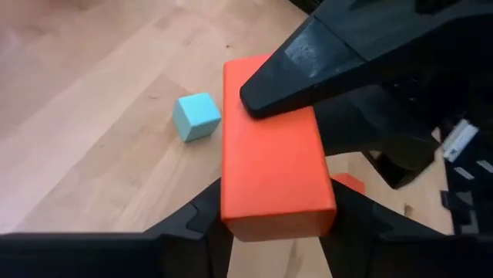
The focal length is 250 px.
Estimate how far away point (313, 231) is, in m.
0.08
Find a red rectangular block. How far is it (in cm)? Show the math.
Position in the image: (273, 154)
Edges: (223, 151), (320, 142)
Size in pixels = sqrt((320 - 223)^2 + (151 - 142)^2) = 97 px
Physical size ≈ 3.0 cm
Depth = focal length * physical size / size in pixels = 250 * 3.0 / 97 = 7.7 cm
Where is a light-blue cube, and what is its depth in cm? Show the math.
Position in the image: (196, 116)
Edges: (189, 95), (203, 137)
Size in pixels = sqrt((203 - 189)^2 + (137 - 95)^2) = 44 px
Physical size ≈ 3.9 cm
Depth = focal length * physical size / size in pixels = 250 * 3.9 / 44 = 22.2 cm
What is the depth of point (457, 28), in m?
0.06
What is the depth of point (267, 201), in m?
0.07
